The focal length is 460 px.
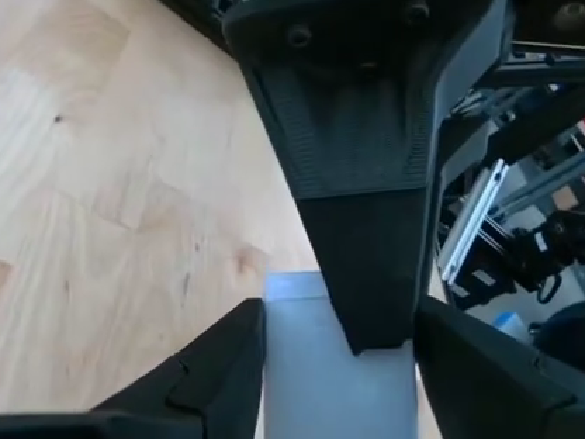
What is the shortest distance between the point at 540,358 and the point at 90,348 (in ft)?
0.576

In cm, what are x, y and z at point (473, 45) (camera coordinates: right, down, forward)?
(3.7, -3.6, 9.4)

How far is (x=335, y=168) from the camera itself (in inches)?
3.82

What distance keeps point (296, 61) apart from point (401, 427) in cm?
8.1

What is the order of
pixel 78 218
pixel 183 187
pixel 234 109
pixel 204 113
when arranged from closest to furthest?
pixel 78 218 → pixel 183 187 → pixel 204 113 → pixel 234 109

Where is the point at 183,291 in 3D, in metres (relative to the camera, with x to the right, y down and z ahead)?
(-0.057, 0.038, 0.239)

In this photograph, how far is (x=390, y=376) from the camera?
0.313ft

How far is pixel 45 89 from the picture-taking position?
0.249 m

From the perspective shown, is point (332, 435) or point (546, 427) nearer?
point (546, 427)

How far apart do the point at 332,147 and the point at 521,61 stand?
423 mm

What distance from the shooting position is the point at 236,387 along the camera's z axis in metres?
0.074

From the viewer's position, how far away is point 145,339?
210mm

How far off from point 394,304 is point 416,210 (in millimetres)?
20

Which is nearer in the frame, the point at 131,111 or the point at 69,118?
the point at 69,118

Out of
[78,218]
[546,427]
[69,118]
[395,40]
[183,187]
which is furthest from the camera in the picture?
[183,187]

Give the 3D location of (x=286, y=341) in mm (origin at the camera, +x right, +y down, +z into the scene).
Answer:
(-1, 27, 99)

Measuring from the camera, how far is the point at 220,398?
0.065 metres

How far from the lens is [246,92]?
404 mm

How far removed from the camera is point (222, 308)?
9.95 inches

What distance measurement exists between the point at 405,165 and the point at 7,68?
23.5cm

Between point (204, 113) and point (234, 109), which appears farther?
point (234, 109)

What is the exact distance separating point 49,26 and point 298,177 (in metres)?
0.256

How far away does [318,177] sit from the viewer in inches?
3.85
